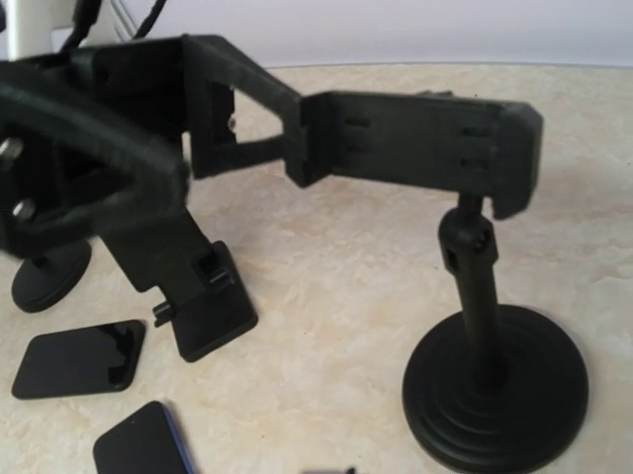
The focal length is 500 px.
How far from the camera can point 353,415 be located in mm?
316

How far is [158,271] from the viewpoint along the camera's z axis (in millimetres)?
379

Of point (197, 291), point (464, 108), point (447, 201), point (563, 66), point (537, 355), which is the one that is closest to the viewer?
point (464, 108)

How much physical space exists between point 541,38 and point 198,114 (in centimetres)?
44.9

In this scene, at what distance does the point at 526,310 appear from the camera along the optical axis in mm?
306

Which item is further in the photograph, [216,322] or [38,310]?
[38,310]

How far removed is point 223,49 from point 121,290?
35.2cm

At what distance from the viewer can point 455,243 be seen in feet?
0.63

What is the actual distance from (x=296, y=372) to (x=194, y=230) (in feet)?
0.43

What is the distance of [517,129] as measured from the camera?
115 millimetres

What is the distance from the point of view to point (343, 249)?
0.42m

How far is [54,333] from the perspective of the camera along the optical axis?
1.540ft

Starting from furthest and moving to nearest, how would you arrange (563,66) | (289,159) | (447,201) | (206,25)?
(206,25) → (563,66) → (447,201) → (289,159)

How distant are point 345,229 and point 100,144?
31.9 cm

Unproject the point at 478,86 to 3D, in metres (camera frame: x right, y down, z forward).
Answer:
(0.177, -0.161, 0.511)

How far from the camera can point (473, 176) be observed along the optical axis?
135 millimetres

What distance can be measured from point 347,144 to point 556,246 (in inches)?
10.05

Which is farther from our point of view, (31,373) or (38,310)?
(38,310)

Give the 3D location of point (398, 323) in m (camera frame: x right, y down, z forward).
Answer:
(0.061, 0.061, 0.352)

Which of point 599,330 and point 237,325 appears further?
point 237,325

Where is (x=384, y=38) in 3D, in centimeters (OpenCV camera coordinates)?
(9.4, -25.8, 62.3)

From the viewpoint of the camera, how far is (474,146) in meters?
0.13

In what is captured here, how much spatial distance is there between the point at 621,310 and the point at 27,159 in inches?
13.12
